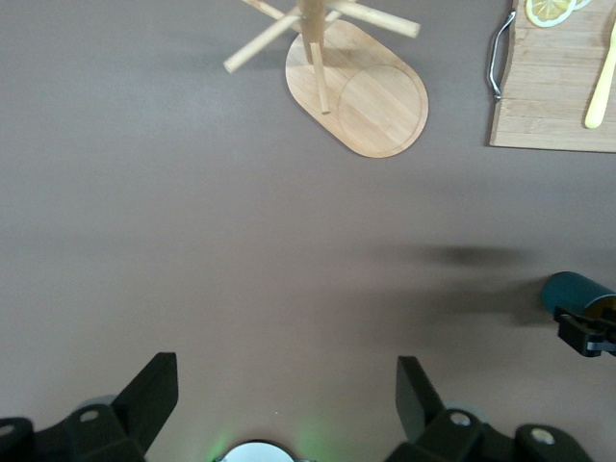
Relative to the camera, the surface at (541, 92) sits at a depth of 51.3 centimeters.
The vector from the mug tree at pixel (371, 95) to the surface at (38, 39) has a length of 47.5 centimeters.
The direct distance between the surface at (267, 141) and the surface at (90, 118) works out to 26.4 centimeters.
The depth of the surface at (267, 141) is 55.3 centimeters.
